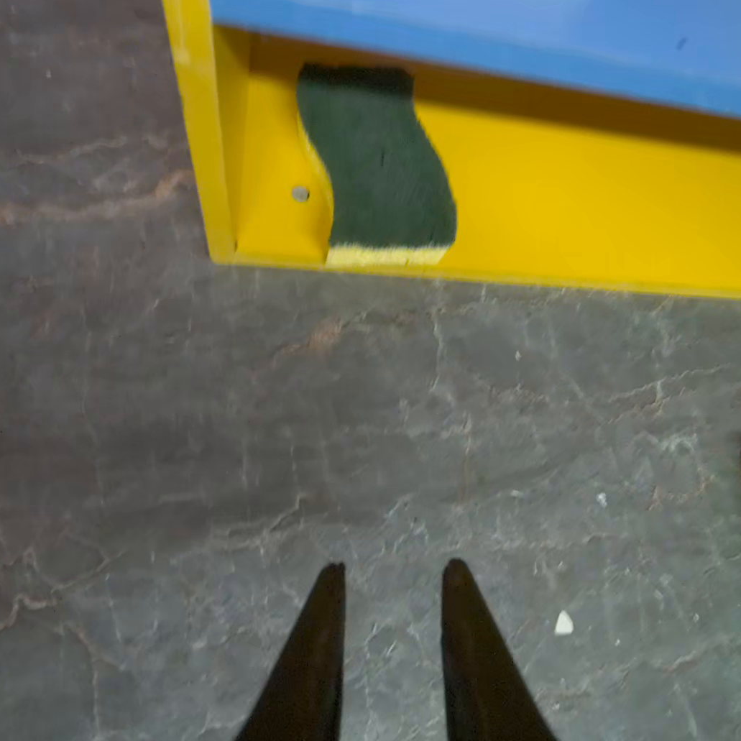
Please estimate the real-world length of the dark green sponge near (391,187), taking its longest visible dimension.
Roughly 111 mm.

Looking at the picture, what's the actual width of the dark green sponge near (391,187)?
Roughly 61 mm.

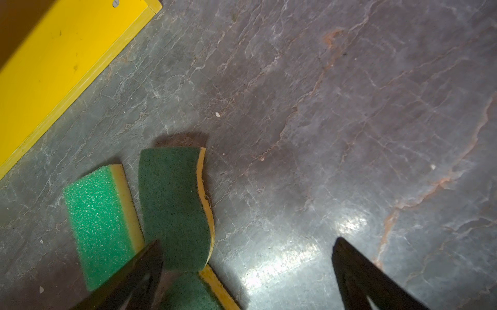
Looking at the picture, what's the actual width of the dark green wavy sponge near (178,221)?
Roughly 65 mm.

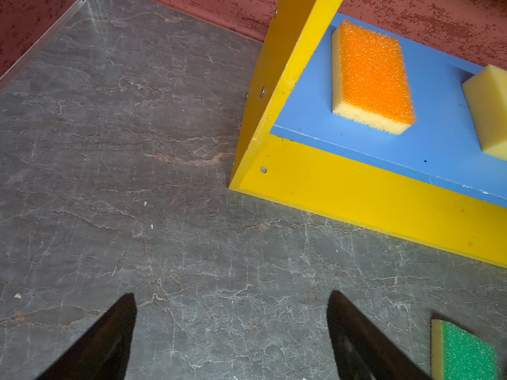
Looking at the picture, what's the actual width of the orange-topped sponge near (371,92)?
Roughly 74 mm.

